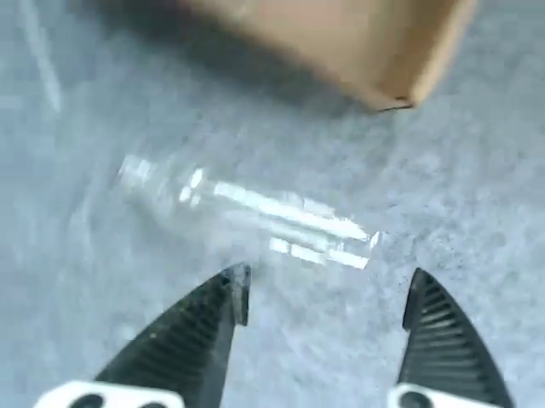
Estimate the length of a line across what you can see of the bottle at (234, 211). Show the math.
Physical size: about 13.3 cm
Edge pixels: (118, 177), (371, 252)
Apparent size = sqrt((371 - 118)^2 + (252 - 177)^2) = 264 px
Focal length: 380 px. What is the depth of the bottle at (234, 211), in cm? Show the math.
Distance = focal length * physical size / apparent size = 380 * 13.3 / 264 = 19.1 cm
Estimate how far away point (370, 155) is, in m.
0.20
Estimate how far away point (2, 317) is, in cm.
19.4
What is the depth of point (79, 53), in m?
0.18
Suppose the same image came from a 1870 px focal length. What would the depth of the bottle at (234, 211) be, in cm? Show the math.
Distance = focal length * physical size / apparent size = 1870 * 13.3 / 264 = 94.2 cm
